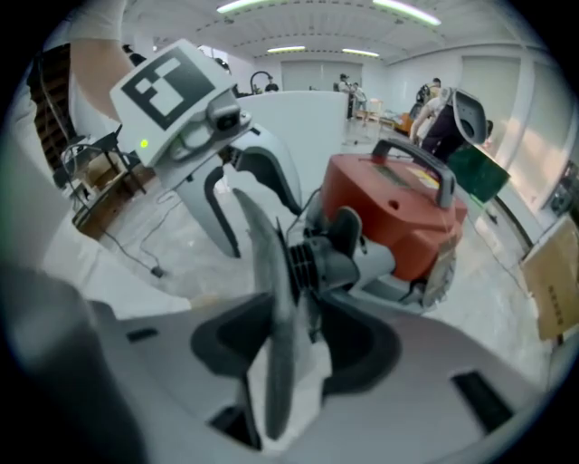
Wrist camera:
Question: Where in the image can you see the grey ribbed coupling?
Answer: (x=317, y=258)

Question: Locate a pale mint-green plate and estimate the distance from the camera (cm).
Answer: Not found

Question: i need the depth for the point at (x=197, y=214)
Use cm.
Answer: 10.9

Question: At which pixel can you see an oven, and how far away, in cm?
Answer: Oven not visible

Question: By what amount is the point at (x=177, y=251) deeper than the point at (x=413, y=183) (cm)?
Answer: 48.4

